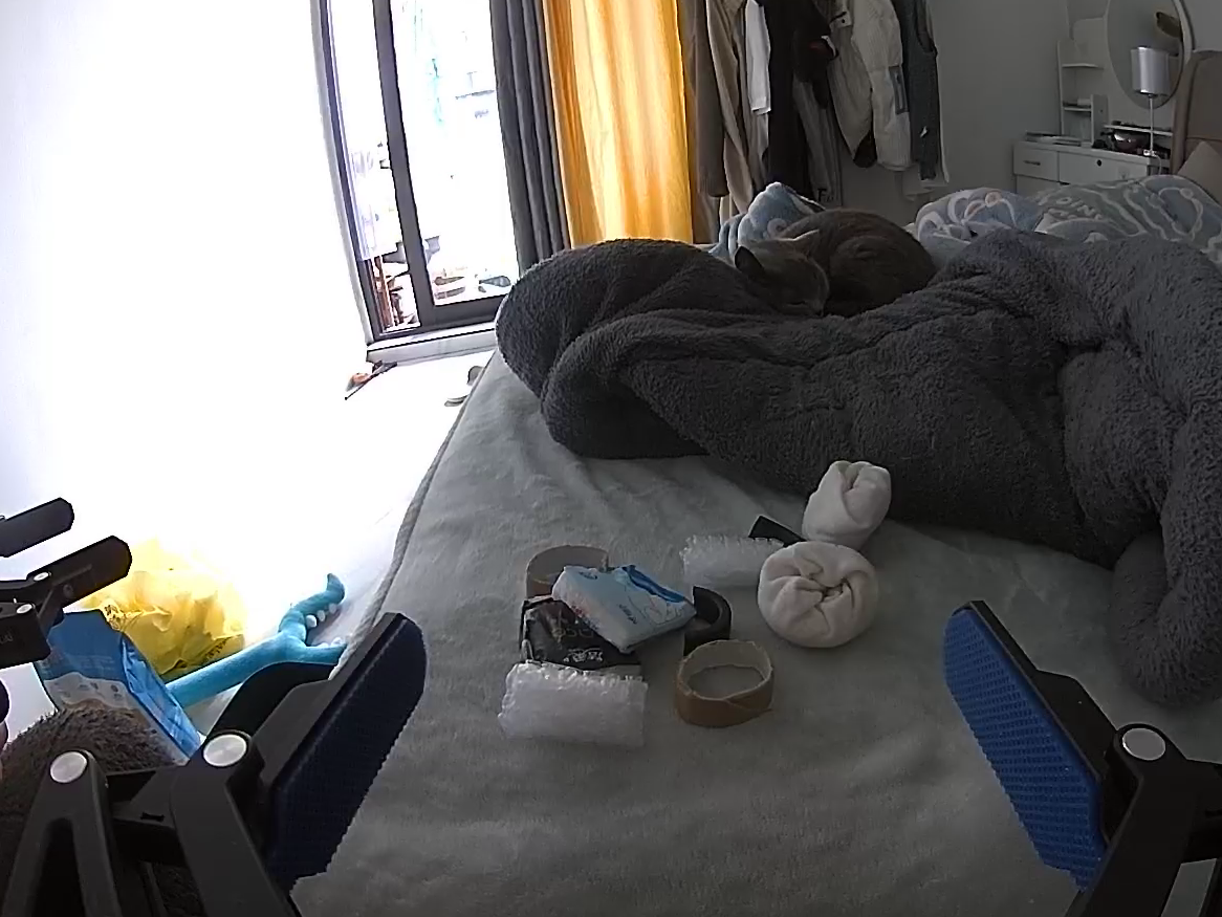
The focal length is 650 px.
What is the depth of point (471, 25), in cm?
201.0
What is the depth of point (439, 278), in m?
2.479
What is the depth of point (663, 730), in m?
0.285
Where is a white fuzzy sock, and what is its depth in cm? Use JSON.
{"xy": [849, 502], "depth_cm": 39.2}
